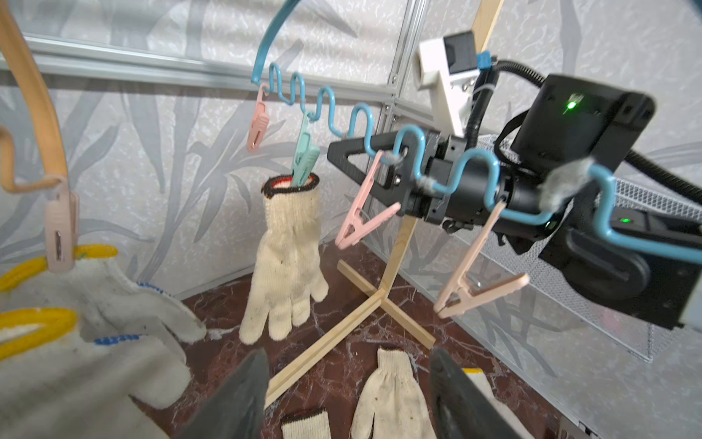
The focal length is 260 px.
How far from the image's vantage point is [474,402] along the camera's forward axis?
6.8cm

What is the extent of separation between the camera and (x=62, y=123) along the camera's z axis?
30.8cm

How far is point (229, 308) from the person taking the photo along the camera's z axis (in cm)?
50.2

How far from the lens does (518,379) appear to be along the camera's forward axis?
0.52m

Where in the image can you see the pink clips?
(363, 219)

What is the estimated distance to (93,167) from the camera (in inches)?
13.66

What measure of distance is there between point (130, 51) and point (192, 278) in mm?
389

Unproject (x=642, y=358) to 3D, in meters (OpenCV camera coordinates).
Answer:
(0.398, 0.177, 0.357)

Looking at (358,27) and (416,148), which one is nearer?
(416,148)

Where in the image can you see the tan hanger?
(26, 80)

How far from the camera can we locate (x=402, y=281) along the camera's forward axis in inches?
26.73

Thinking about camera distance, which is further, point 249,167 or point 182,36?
point 249,167

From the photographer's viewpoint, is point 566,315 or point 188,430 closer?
point 188,430

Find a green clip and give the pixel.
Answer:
(305, 156)

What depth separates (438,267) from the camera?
0.70 m

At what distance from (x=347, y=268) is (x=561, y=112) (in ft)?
1.69

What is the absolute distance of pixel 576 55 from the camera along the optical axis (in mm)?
426

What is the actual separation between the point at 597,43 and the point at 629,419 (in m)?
0.62

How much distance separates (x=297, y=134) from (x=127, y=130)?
0.935 feet

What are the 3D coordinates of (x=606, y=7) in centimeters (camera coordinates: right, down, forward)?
(39.0, -30.4, 39.4)
